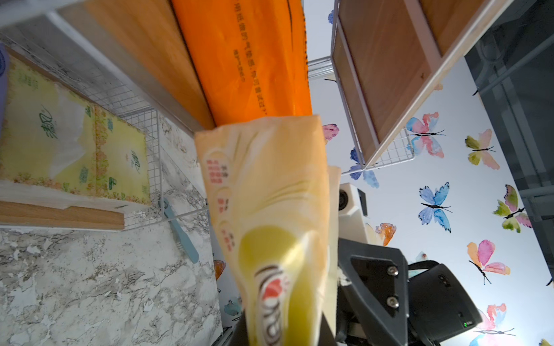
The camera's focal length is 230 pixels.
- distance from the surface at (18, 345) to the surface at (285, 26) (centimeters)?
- Just about 36.4 centimeters.
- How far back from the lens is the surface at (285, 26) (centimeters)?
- 15.1 centimeters from the camera.
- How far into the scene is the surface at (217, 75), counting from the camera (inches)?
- It's about 6.1 inches away.
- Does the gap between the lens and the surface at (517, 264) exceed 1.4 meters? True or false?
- False
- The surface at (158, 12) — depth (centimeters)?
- Approximately 12.7 centimeters.
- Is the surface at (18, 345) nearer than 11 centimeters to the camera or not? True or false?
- False
